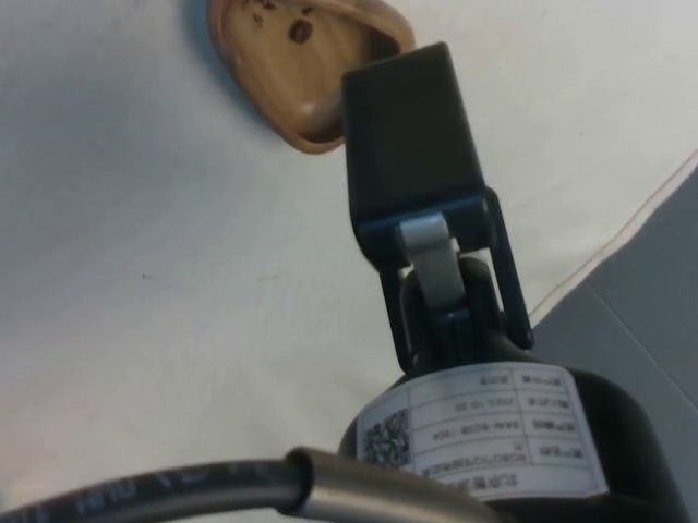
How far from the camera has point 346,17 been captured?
0.989 ft

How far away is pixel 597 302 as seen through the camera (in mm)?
1209

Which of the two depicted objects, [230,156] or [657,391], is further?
[657,391]

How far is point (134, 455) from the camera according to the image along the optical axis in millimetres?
494

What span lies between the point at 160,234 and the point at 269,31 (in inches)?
4.97

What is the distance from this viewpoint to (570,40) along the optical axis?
36.6cm

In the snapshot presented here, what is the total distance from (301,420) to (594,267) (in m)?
0.272

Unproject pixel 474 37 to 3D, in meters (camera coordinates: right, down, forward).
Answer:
(0.063, -0.120, 0.341)

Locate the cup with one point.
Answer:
(295, 65)

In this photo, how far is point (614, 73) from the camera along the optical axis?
39.6 centimetres

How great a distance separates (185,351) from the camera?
434 millimetres

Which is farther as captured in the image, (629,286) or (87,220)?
(629,286)

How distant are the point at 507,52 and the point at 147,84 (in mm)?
187

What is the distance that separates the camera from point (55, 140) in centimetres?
29.7

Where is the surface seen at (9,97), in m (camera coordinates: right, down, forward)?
(-0.141, -0.073, 0.276)

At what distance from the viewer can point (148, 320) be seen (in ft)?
1.314

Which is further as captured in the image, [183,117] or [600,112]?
[600,112]

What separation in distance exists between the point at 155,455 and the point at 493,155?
33.0cm
